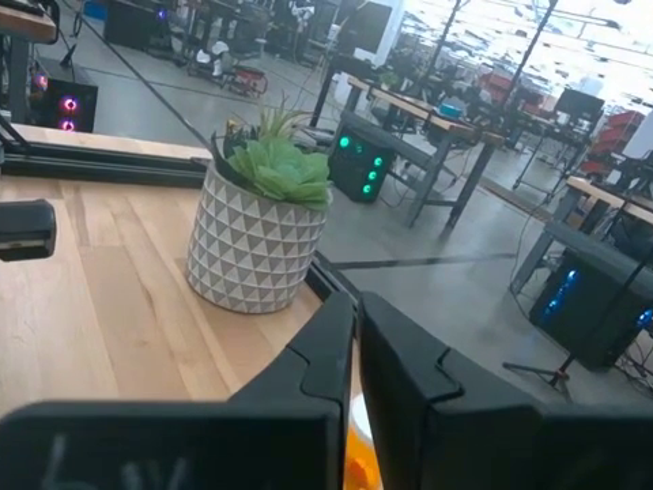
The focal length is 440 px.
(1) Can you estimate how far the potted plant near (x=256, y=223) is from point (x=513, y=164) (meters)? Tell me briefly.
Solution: The straight-line distance between point (x=513, y=164) and the potted plant near (x=256, y=223) is 4.34m.
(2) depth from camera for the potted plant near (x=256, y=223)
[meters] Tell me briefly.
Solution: From where the picture was taken, the potted plant near (x=256, y=223) is about 0.40m away.
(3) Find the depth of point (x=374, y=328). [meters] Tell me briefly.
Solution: In camera coordinates, point (x=374, y=328) has a depth of 0.09m.
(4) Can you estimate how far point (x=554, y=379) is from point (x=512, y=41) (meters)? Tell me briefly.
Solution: The straight-line distance between point (x=512, y=41) and point (x=554, y=379) is 3.23m.
